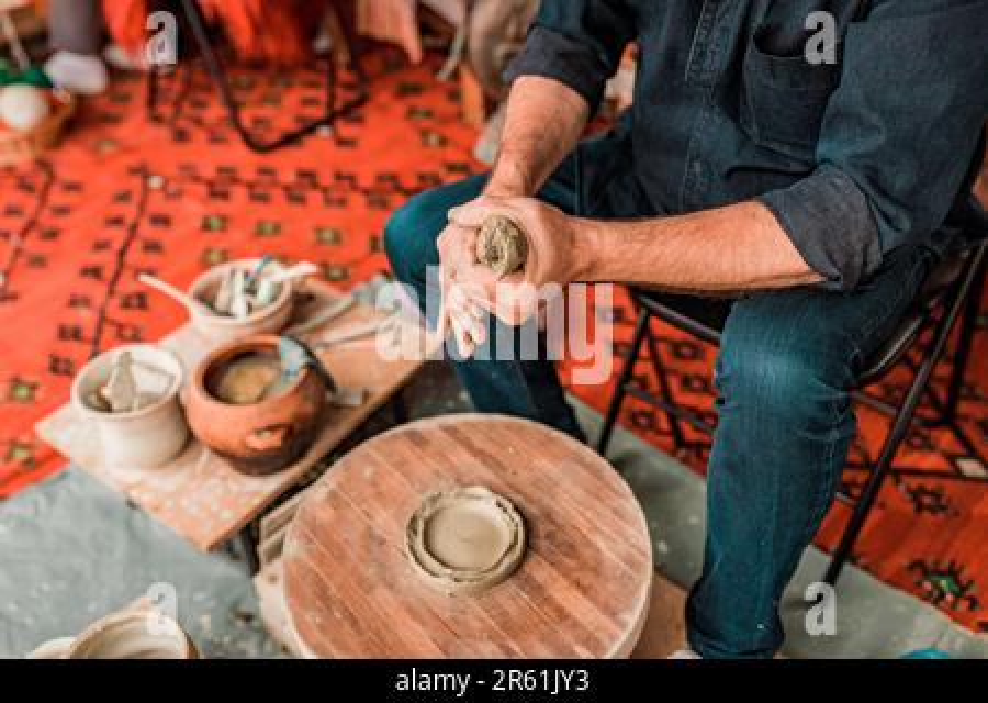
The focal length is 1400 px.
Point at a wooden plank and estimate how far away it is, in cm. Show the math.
Location: (207, 475)
Endpoints: (115, 488), (422, 361)
Apparent size = sqrt((422 - 115)**2 + (488 - 361)**2) = 332 px
Physical size ~ 38.5 cm
Distance = focal length * physical size / apparent size = 1400 * 38.5 / 332 = 162.3 cm
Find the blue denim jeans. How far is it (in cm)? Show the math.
Location: (754, 396)
Endpoints: (464, 181), (824, 510)
Apparent size = sqrt((824 - 464)**2 + (510 - 181)**2) = 488 px
Physical size ~ 48.9 cm
Distance = focal length * physical size / apparent size = 1400 * 48.9 / 488 = 140.3 cm
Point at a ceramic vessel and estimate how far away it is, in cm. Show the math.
Location: (260, 420)
Endpoints: (189, 392), (315, 436)
Apparent size = sqrt((315 - 189)**2 + (436 - 392)**2) = 133 px
Physical size ~ 14.8 cm
Distance = focal length * physical size / apparent size = 1400 * 14.8 / 133 = 155.8 cm
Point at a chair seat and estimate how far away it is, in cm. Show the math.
Location: (874, 365)
Endpoints: (650, 313), (940, 299)
Apparent size = sqrt((940 - 650)**2 + (313 - 299)**2) = 290 px
Physical size ~ 31.3 cm
Distance = focal length * physical size / apparent size = 1400 * 31.3 / 290 = 151.1 cm
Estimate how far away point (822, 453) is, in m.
1.380
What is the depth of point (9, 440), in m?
1.906
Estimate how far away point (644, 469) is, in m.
1.858
